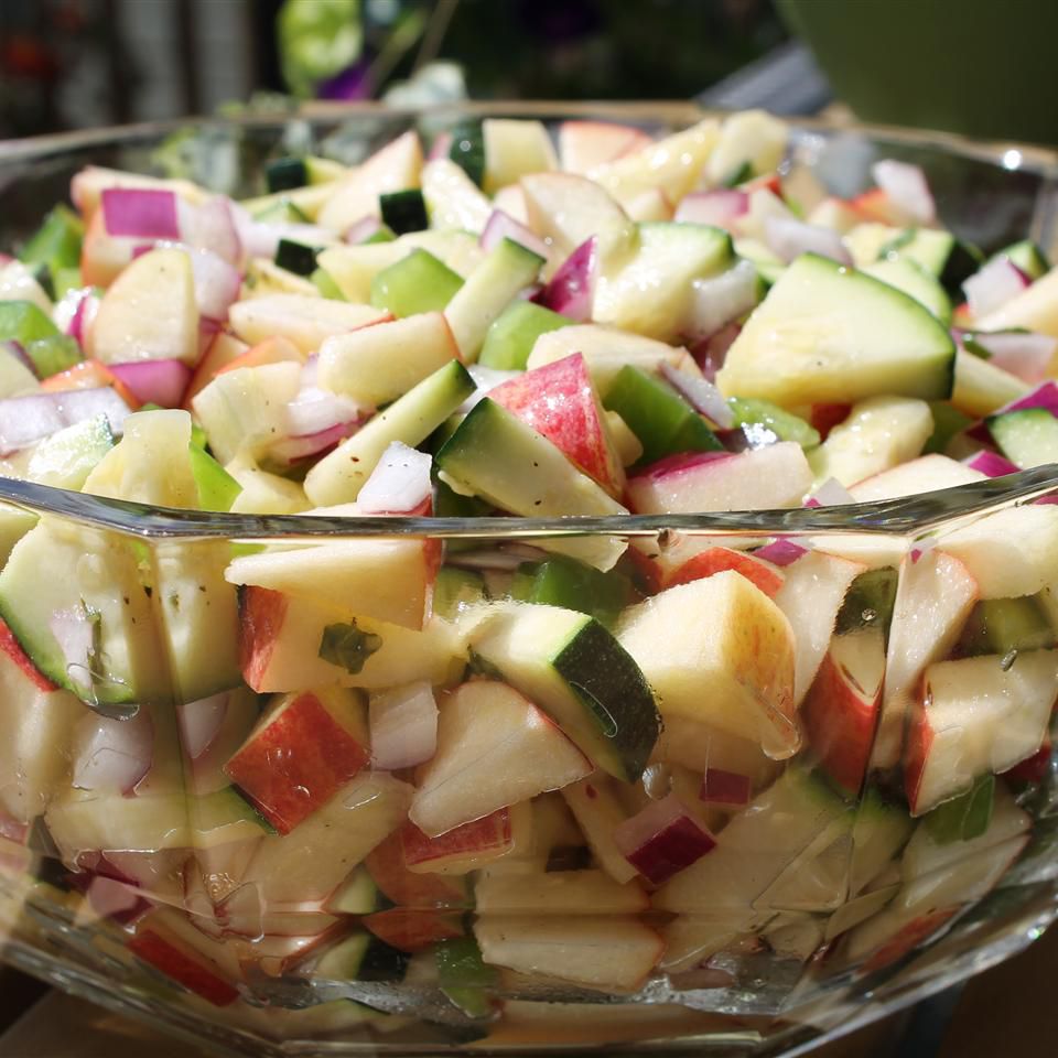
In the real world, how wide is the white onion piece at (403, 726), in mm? approximately 9 millimetres
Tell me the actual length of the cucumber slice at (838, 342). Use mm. approximately 36 millimetres
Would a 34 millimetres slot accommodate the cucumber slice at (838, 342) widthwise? yes
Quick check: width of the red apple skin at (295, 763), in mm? approximately 15 millimetres
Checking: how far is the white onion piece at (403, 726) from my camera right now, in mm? approximately 254 millimetres
